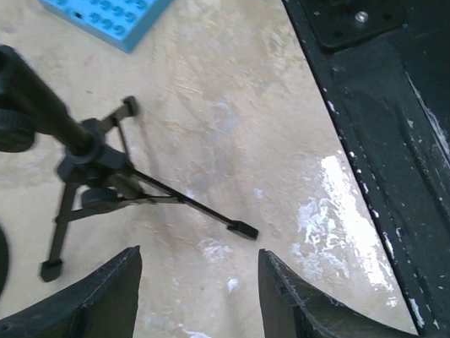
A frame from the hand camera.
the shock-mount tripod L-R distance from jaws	left: 2.6 inches
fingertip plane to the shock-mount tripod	1.6 inches
